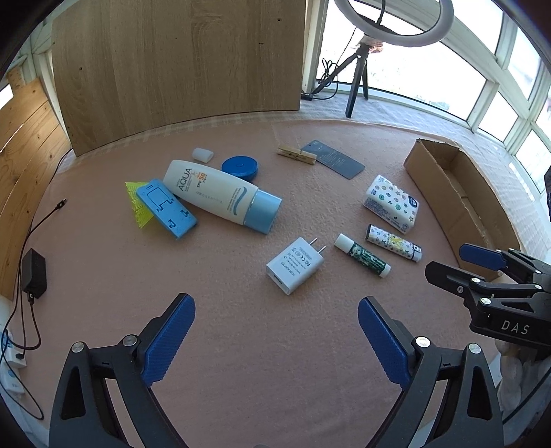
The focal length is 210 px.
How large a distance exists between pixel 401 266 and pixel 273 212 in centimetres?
16.9

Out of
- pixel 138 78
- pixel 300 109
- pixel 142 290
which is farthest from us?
pixel 300 109

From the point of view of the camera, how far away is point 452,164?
0.328m

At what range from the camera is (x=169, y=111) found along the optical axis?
33.7cm

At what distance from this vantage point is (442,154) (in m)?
0.313

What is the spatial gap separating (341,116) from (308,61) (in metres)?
0.172

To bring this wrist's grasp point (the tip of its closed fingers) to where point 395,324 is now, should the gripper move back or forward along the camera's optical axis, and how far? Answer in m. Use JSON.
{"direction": "back", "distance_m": 0.056}

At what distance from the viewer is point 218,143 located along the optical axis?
322mm

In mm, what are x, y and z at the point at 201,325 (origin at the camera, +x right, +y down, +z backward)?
(-73, 87, -183)

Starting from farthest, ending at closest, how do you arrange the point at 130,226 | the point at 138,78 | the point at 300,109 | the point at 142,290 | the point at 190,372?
the point at 300,109
the point at 138,78
the point at 130,226
the point at 142,290
the point at 190,372

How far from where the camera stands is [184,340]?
173mm

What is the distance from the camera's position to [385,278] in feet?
0.715

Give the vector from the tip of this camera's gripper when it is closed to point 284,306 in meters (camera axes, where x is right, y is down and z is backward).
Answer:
(0.008, 0.035, -0.068)

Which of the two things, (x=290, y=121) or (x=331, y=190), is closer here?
(x=331, y=190)

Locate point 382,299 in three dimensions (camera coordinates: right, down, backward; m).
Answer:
(0.116, 0.071, -0.205)

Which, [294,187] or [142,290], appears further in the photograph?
[294,187]

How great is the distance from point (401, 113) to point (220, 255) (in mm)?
641

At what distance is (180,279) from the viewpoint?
0.671 feet

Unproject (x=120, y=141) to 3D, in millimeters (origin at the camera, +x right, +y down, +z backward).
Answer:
(-342, -205, -336)

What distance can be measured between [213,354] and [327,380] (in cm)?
11.1

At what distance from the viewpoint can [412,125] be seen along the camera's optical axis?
1.474 ft

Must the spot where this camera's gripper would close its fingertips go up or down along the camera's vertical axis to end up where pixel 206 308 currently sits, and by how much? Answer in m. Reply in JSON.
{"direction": "down", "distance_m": 0.037}

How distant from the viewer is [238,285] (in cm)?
20.7

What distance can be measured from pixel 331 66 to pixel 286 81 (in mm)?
158

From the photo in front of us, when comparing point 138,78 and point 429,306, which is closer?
point 429,306

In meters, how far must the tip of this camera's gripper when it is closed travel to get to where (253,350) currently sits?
0.087

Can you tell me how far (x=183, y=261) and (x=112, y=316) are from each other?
113 millimetres
